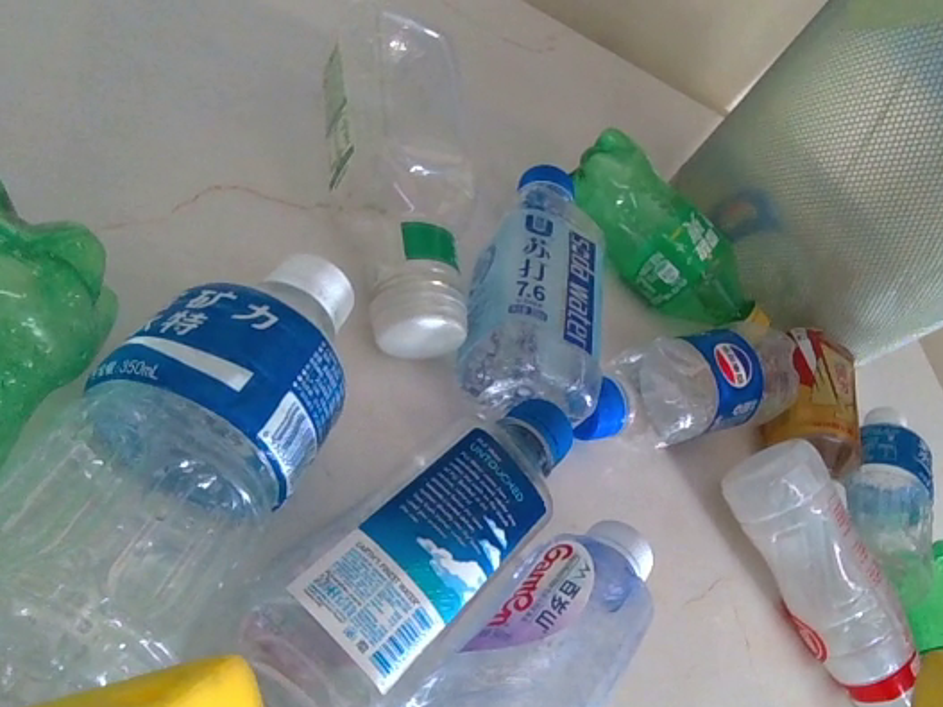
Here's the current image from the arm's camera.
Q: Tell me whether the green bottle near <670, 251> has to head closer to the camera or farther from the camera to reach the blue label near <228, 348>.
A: Closer.
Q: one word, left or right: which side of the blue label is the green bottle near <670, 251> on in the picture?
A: Right.
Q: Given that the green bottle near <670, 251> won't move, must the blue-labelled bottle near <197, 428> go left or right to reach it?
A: Right.
